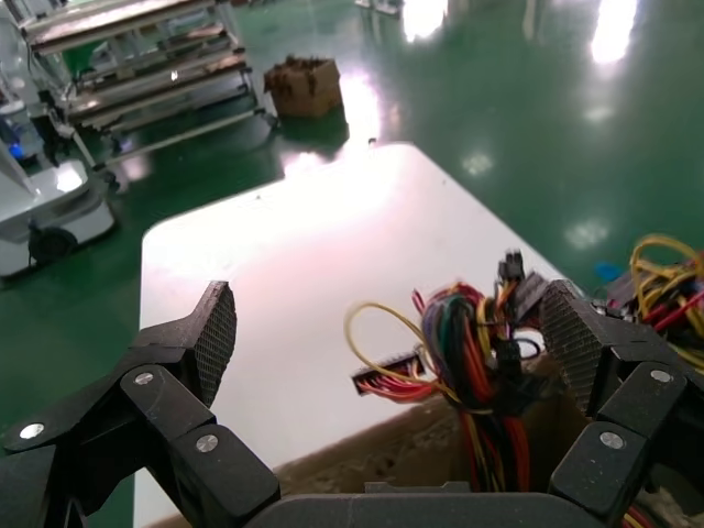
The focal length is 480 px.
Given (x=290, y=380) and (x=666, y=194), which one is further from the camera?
(x=666, y=194)

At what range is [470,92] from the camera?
2830 mm

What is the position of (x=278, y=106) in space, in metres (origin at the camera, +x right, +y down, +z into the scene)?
(-0.468, -1.011, 3.083)

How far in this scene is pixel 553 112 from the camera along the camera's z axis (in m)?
2.458

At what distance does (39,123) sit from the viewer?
6.330 feet

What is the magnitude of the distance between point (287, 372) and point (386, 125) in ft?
7.549

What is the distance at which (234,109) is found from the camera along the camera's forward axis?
3.358 meters

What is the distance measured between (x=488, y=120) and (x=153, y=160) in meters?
1.992

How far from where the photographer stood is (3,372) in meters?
1.748

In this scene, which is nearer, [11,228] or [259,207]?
[259,207]

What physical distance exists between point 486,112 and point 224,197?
1.464 meters

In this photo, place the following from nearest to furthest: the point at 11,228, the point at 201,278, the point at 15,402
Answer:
1. the point at 201,278
2. the point at 15,402
3. the point at 11,228

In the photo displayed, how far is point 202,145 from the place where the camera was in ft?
9.792

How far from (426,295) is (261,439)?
285 mm

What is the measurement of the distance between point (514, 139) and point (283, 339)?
2.039 metres

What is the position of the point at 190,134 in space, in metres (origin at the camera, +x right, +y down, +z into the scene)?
(-1.011, -0.811, 3.020)

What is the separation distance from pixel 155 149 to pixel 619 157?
2646mm

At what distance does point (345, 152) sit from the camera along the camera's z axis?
256.4 cm

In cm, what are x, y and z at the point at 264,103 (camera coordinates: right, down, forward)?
(-59.7, -109.3, 329.0)

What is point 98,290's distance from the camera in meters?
2.022

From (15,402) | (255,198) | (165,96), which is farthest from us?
(165,96)

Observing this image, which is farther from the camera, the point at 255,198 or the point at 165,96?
the point at 165,96

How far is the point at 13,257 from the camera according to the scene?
2150 millimetres
